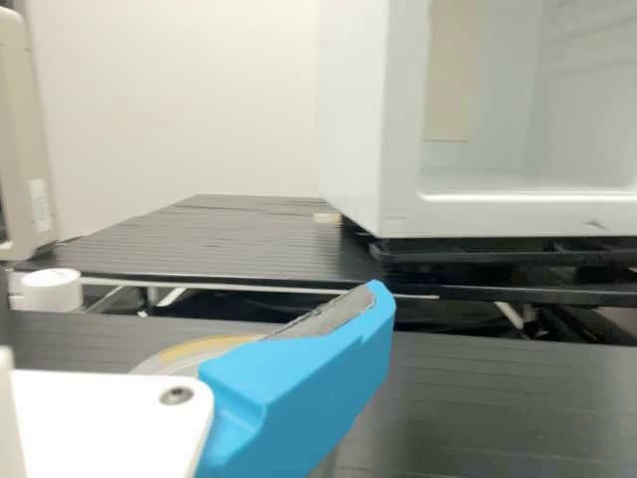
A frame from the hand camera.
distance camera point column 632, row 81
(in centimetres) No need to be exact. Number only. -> 48
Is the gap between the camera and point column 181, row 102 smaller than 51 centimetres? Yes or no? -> No.
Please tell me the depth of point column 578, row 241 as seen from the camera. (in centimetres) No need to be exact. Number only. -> 40
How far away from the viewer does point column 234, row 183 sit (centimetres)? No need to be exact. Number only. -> 104
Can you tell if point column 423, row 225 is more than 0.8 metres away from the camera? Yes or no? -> No.
